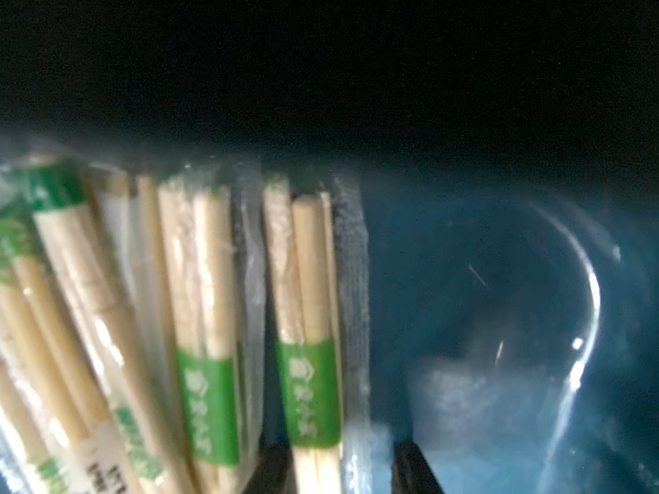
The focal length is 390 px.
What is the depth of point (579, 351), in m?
0.082
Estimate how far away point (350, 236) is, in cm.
7.6
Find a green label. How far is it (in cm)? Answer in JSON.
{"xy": [307, 364], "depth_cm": 8.1}
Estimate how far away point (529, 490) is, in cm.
9.8
